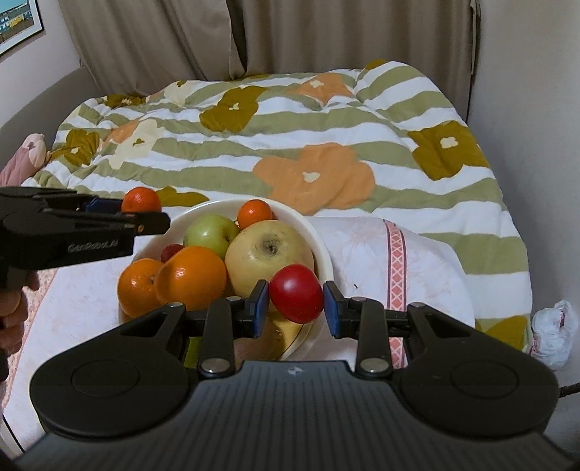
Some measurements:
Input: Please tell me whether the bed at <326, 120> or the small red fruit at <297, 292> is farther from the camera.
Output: The bed, I'd say.
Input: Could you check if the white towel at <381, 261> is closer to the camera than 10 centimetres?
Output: no
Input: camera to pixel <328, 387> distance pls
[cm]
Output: About 5.1 centimetres.
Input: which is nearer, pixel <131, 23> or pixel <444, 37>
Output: It looks like pixel <444, 37> is nearer.
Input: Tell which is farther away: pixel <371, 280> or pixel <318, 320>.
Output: Pixel <371, 280> lies farther out.
